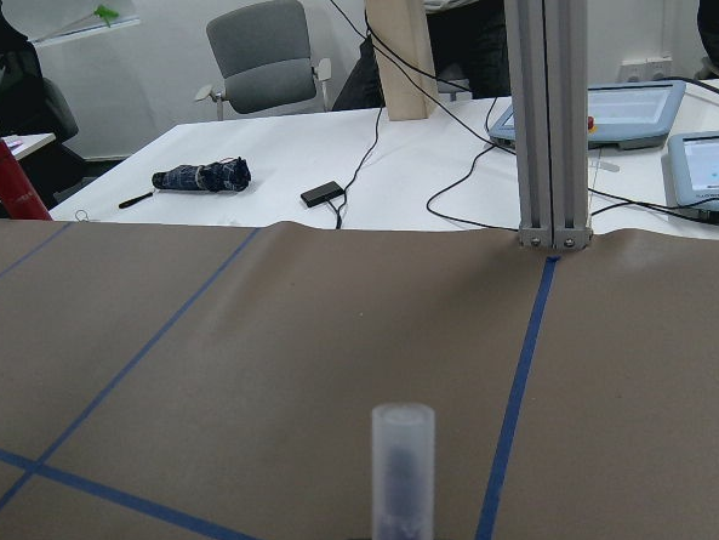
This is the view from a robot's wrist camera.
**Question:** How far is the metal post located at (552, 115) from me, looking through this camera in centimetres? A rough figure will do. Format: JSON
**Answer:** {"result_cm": 50}

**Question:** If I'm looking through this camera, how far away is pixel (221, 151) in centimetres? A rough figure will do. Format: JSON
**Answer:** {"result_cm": 140}

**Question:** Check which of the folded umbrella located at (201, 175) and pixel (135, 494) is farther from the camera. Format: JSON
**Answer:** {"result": "folded umbrella located at (201, 175)"}

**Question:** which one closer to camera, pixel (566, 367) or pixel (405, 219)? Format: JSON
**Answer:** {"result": "pixel (566, 367)"}

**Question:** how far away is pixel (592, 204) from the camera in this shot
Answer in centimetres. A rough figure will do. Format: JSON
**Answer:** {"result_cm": 83}

